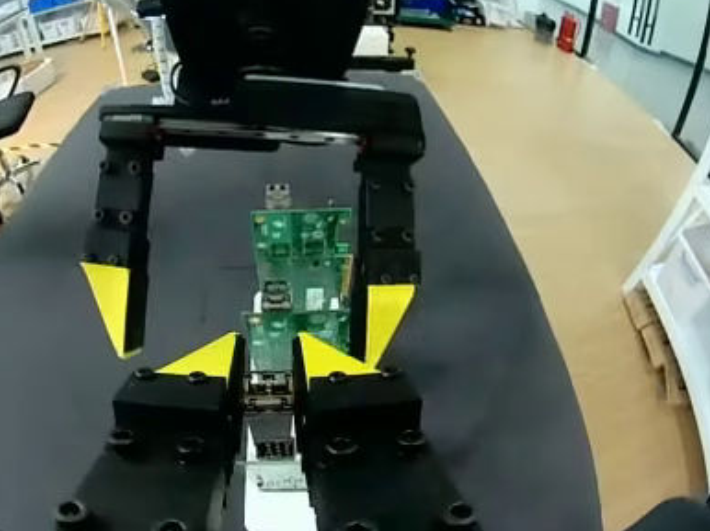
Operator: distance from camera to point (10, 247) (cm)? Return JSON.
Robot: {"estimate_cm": 36.4}
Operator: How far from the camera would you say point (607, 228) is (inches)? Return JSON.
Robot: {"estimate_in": 61.3}
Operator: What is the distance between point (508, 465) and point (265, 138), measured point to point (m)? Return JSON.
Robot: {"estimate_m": 0.303}
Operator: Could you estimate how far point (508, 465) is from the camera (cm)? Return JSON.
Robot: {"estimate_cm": 27.4}
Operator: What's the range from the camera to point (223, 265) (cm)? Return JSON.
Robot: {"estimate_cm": 38.9}
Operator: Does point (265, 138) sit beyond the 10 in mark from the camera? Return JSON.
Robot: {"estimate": false}
